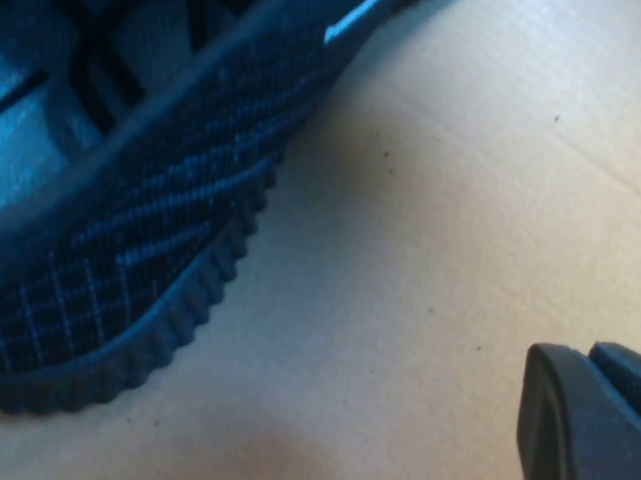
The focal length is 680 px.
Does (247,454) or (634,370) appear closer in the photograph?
(634,370)

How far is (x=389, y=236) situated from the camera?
202 millimetres

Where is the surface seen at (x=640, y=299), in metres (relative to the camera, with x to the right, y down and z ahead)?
(0.098, 0.018, 0.209)

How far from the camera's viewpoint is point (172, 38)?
0.208 meters

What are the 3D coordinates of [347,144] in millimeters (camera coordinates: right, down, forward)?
(8, -29, 207)

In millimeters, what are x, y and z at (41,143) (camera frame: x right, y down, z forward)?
(-79, -28, 196)

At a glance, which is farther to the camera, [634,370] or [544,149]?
[544,149]

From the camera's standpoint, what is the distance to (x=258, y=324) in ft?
0.635

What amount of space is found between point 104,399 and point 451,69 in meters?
0.143

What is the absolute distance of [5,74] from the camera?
19.9 centimetres

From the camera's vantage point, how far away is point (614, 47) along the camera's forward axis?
0.225 metres

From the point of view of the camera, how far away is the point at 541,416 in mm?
91

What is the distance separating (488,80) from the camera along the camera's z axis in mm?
216

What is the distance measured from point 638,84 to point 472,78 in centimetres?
5.5

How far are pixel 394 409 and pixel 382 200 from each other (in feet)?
0.202

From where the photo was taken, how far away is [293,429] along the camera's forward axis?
0.187 meters

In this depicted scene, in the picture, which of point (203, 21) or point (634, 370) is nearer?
point (634, 370)

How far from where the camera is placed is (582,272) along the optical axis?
0.208m

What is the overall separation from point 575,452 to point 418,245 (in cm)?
12.9

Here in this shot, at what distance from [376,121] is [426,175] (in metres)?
0.023

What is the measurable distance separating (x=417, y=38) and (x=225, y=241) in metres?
0.089
